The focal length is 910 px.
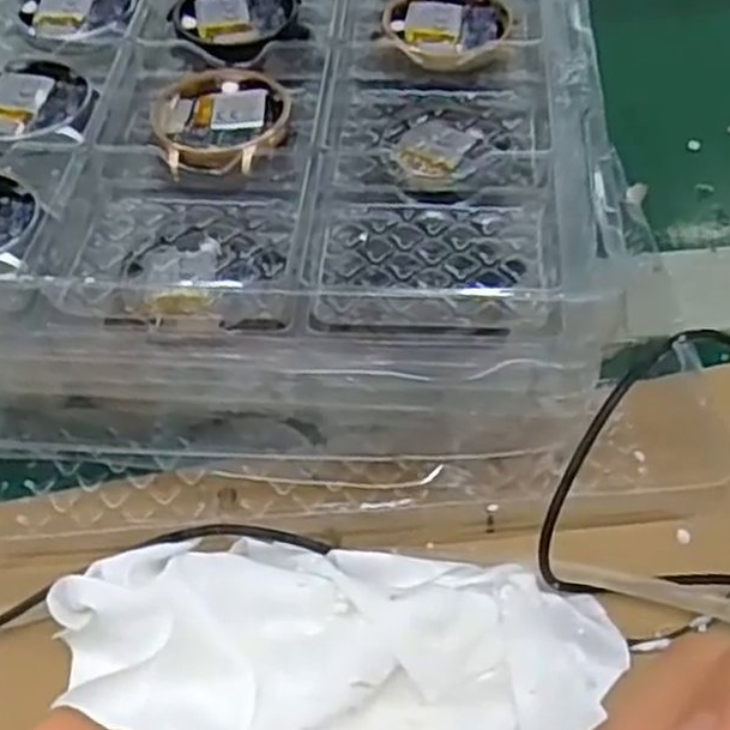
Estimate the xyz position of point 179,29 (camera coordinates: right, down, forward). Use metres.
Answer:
(-0.066, -0.119, 0.328)

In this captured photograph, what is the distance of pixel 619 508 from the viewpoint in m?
0.282

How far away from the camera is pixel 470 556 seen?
0.868 ft

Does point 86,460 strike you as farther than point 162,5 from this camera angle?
No

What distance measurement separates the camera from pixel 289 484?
0.932 ft

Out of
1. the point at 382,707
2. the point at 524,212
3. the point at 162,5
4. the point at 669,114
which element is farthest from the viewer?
the point at 669,114

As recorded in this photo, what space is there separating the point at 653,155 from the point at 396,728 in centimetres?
26.9

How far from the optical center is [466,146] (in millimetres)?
297

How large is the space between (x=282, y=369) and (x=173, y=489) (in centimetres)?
6.6

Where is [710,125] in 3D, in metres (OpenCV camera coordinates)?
(0.151, -0.105, 0.407)

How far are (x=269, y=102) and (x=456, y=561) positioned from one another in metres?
0.158

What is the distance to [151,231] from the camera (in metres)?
0.271

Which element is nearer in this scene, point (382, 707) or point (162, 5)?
point (382, 707)

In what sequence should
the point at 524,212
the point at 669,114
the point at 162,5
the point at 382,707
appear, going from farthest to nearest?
1. the point at 669,114
2. the point at 162,5
3. the point at 524,212
4. the point at 382,707

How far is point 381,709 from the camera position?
234 millimetres

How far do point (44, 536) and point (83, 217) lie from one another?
0.097 meters

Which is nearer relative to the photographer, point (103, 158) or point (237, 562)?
point (237, 562)

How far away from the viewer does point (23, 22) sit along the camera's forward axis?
33.1 cm

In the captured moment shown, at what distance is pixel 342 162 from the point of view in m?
0.288

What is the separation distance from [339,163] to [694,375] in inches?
5.36

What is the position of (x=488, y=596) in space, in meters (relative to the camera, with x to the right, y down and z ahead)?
(0.033, 0.061, 0.239)

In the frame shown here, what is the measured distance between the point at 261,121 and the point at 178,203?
41 millimetres

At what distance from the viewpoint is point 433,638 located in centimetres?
23.3
